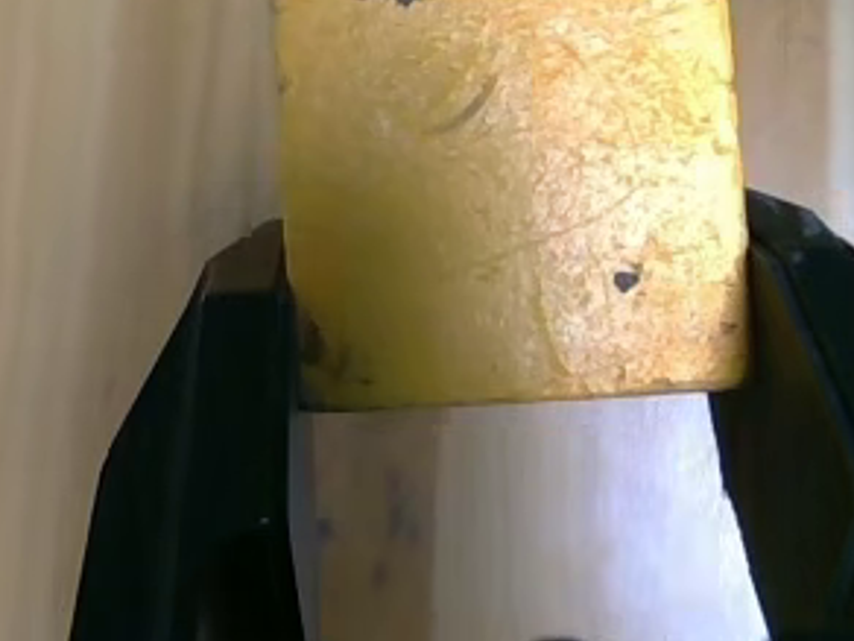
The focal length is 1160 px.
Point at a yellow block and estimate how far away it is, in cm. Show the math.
Location: (510, 159)
Opposite edges: (285, 195), (741, 170)
Apparent size = sqrt((741 - 285)**2 + (195 - 170)**2) = 457 px
Physical size ~ 4.2 cm
Depth = focal length * physical size / apparent size = 1160 * 4.2 / 457 = 10.7 cm
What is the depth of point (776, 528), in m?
0.100
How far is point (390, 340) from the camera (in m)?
0.109
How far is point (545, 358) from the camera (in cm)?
10.7
